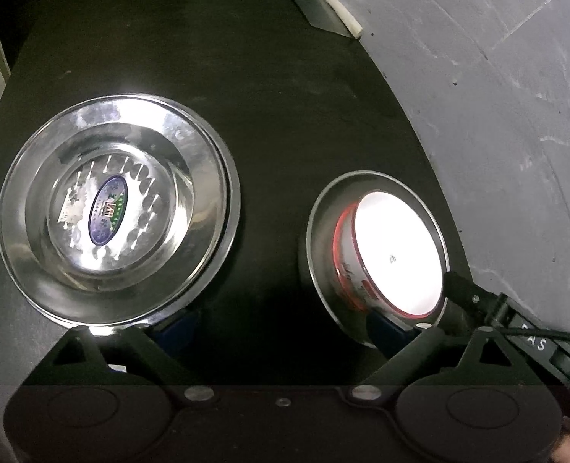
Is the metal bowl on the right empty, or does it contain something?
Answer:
The metal bowl on the right contains a white object with red edging.
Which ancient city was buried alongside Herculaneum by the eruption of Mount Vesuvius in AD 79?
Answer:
The ancient city of Pompeii was buried by that eruption.
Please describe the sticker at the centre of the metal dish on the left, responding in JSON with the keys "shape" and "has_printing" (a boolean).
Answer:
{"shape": "oval", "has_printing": true}
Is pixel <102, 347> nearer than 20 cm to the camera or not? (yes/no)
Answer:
yes
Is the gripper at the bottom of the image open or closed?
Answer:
The gripper is open.
